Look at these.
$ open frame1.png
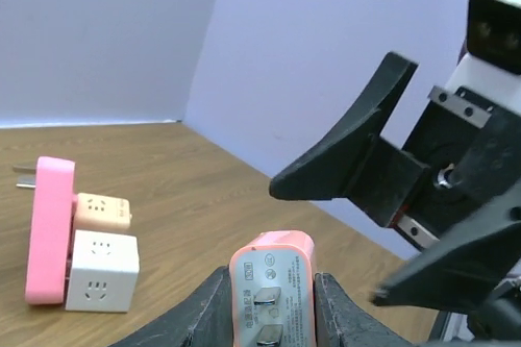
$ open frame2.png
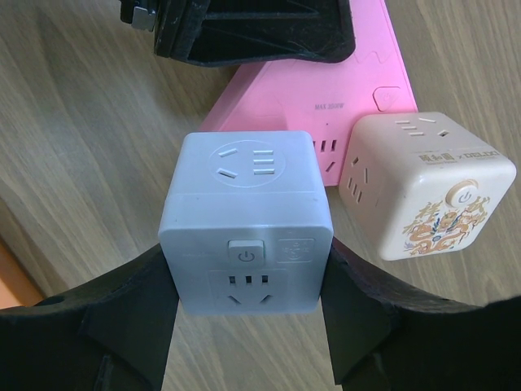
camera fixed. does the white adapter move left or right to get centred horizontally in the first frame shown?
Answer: right
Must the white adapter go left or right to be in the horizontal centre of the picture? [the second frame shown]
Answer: left
